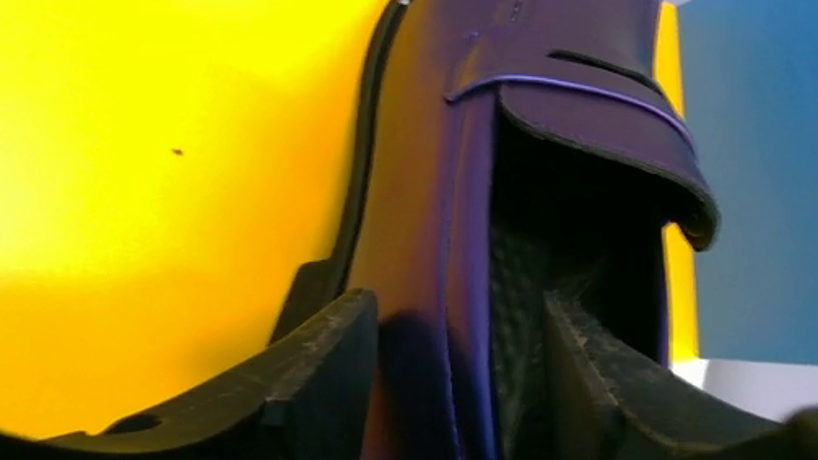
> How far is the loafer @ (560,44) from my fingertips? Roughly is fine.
83 millimetres.
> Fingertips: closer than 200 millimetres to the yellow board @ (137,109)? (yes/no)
Yes.
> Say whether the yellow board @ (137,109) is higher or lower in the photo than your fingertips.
Higher.
